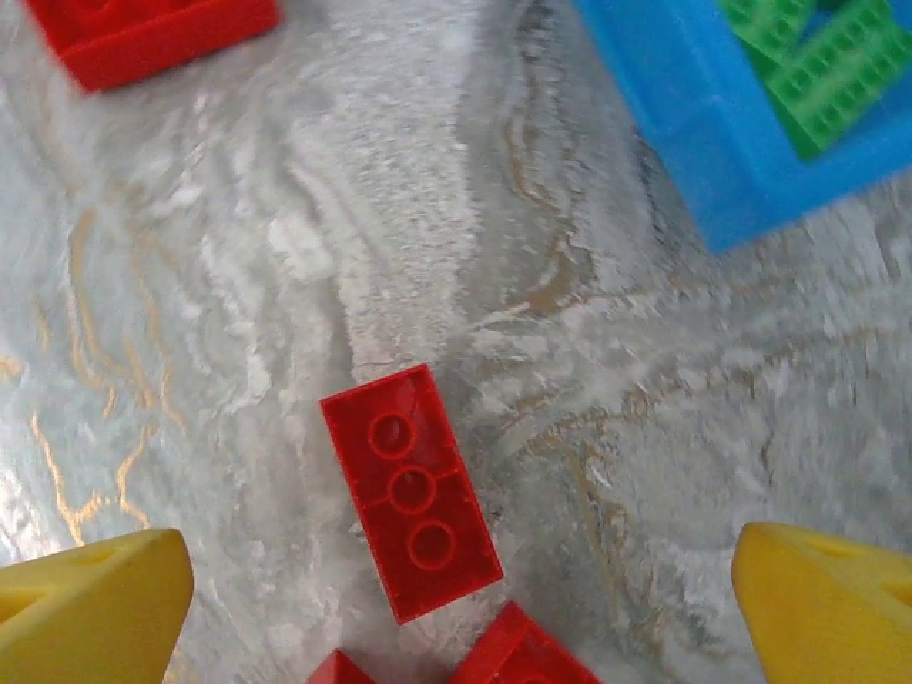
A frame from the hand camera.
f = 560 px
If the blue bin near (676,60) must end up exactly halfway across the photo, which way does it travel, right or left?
left

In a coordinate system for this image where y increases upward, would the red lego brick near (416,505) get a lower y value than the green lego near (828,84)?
yes

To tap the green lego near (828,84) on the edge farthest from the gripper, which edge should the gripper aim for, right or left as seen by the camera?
right

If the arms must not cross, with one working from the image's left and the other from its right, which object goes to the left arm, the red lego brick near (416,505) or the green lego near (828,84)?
the red lego brick

